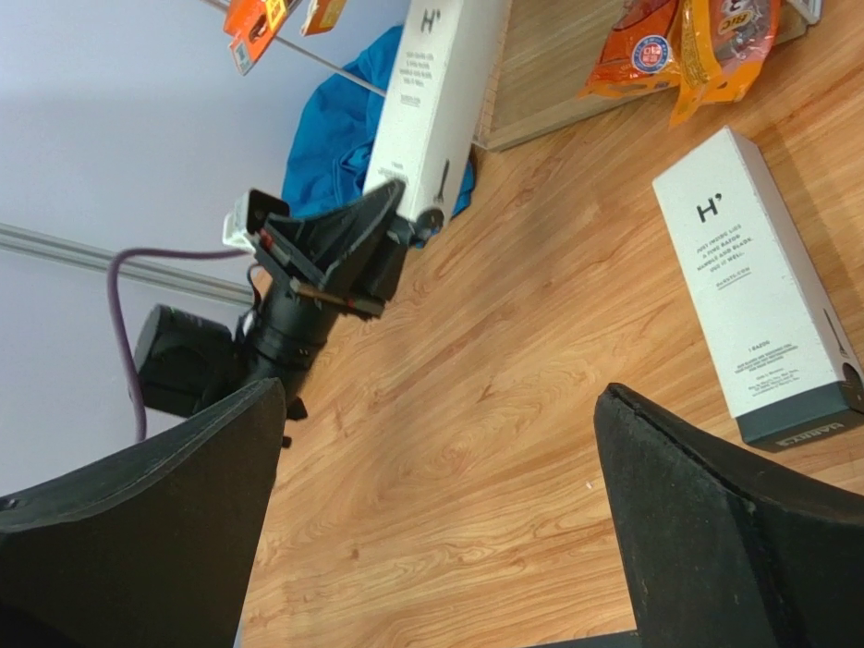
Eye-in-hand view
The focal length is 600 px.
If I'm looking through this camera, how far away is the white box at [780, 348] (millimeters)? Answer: I'd say 299 millimeters.
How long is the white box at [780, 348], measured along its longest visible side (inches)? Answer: close to 7.1 inches
